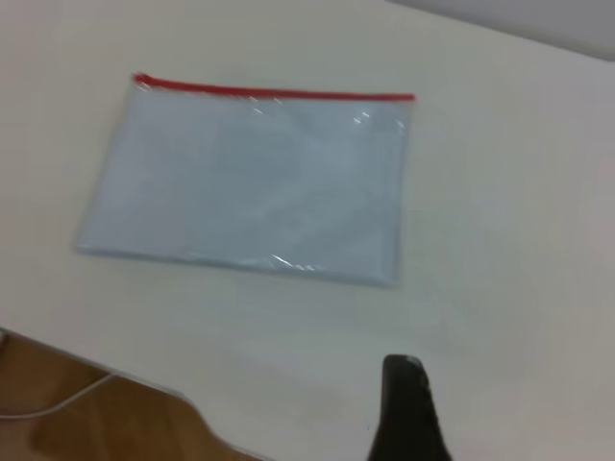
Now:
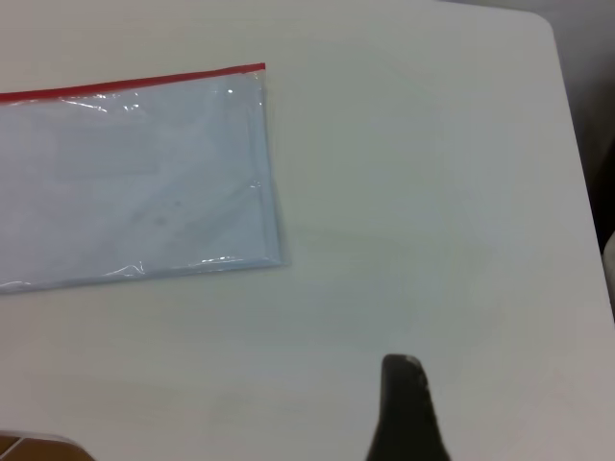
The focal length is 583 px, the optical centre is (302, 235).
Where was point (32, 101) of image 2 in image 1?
[205, 94]
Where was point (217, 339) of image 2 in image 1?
[324, 341]
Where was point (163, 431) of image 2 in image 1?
[265, 410]
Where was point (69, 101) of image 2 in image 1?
[237, 100]
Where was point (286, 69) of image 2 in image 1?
[434, 104]
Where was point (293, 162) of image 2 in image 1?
[423, 194]
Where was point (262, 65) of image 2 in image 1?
[412, 97]
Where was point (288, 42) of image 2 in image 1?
[441, 79]
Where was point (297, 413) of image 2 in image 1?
hidden
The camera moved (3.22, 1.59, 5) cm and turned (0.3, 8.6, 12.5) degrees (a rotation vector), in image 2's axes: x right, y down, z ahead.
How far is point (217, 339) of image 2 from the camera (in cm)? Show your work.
Same point in image 1: (324, 341)
Lens distortion: small
Without the rotation = (324, 341) rotated by (-0.3, -8.6, -12.5) degrees = (260, 347)
Parallax in x = 260 - 217 = 43 px
Pixels from centre = 260 - 302 = -42 px
Depth = (focal length * move right - pixels from centre * move ahead) / parallax = (583 * 3.22 - (-42) * 5) / 43 = (1877.26 - (-210)) / 43 = 2087.26 / 43 = 48.5 cm
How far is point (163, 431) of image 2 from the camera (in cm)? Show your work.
Same point in image 1: (265, 410)
Lens distortion: small
Without the rotation = (265, 410) rotated by (-0.3, -8.6, -12.5) degrees = (216, 430)
Parallax in x = 216 - 163 = 53 px
Pixels from centre = 216 - 302 = -86 px
Depth = (focal length * move right - pixels from centre * move ahead) / parallax = (583 * 3.22 - (-86) * 5) / 53 = (1877.26 - (-430)) / 53 = 2307.26 / 53 = 43.5 cm
